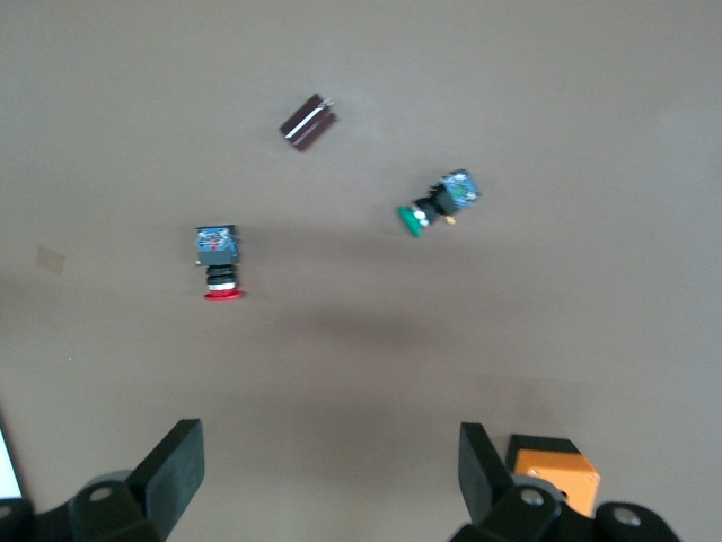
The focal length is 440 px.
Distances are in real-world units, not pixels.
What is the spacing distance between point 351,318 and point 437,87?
259 millimetres

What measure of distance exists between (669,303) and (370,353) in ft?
1.127

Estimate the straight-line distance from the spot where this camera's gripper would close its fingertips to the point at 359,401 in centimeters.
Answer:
36.3

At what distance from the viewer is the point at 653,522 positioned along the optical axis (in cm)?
9.5

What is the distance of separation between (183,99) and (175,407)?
1.132ft

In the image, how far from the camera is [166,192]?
458 mm

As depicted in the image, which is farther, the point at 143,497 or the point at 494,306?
the point at 494,306

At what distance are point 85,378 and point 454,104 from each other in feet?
1.687

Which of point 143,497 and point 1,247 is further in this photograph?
point 1,247

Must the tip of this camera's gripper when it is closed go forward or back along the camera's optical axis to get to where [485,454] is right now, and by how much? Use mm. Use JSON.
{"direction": "back", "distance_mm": 39}

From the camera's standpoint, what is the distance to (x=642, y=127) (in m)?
0.445

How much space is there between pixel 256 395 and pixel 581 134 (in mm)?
458

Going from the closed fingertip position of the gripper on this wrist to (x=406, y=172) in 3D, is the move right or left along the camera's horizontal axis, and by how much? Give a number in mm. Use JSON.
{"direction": "right", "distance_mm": 55}

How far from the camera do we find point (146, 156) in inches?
17.68

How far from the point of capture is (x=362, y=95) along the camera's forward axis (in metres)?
0.437

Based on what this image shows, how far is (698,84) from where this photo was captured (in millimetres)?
436

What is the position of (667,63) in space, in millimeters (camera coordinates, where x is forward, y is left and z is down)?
(432, -303, -209)

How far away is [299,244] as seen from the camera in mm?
472

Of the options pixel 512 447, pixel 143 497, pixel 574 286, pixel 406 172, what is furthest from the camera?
pixel 512 447

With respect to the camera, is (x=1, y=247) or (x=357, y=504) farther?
(x=357, y=504)

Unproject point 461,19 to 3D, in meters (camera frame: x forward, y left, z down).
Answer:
(0.422, -0.096, -0.246)

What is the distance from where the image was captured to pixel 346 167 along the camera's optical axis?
1.487 ft

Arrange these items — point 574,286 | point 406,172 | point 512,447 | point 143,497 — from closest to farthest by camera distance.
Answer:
point 143,497, point 406,172, point 574,286, point 512,447

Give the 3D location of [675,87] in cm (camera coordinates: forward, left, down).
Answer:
(43.7, -31.5, -18.7)

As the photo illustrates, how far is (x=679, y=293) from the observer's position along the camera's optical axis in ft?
1.597

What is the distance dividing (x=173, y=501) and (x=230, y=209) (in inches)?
14.62

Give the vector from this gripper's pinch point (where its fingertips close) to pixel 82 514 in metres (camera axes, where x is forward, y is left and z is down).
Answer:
(-0.065, 0.054, -0.004)
